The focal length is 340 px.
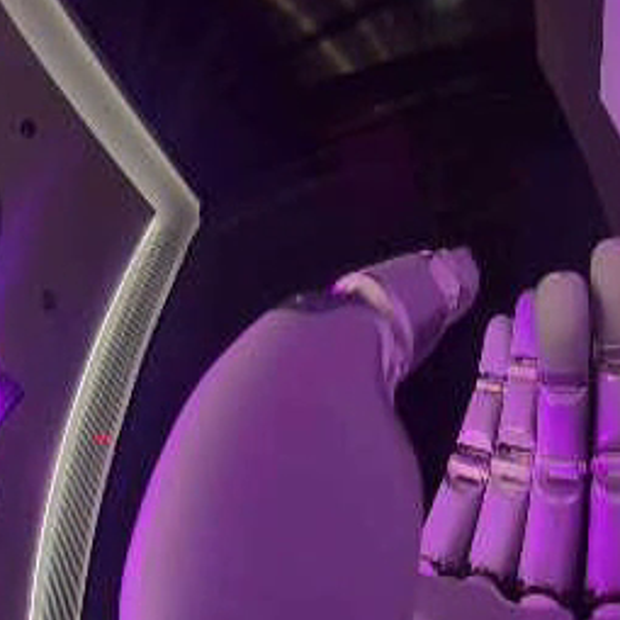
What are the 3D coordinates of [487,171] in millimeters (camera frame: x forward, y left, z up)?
(895, -520, 363)

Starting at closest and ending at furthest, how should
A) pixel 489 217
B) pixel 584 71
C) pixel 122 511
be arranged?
pixel 584 71 → pixel 489 217 → pixel 122 511

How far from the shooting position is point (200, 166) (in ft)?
5.836

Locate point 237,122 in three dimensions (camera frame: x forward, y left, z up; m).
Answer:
(1.550, 0.375, 0.722)

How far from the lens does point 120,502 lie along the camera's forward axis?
1316 mm

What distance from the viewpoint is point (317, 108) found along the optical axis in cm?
137.6

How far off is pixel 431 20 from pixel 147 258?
1540 mm

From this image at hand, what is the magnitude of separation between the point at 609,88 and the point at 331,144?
1.239m

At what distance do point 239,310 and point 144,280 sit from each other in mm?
726

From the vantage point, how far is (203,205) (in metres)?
1.902

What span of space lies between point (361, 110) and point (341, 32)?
27.4 cm

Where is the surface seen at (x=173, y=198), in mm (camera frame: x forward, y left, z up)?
(1817, 775, 510)

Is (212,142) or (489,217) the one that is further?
(212,142)

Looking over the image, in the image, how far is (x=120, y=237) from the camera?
1682 millimetres

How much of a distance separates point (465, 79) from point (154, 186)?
1.597m

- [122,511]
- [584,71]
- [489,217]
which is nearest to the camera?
[584,71]

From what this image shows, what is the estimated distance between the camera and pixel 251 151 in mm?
1629

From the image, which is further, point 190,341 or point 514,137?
point 190,341

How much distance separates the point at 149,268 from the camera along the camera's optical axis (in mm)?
1682

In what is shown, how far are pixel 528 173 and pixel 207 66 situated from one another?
4.502ft

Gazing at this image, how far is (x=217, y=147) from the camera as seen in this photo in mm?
1669

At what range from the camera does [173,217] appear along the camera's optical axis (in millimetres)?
1798

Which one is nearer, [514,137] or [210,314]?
[514,137]
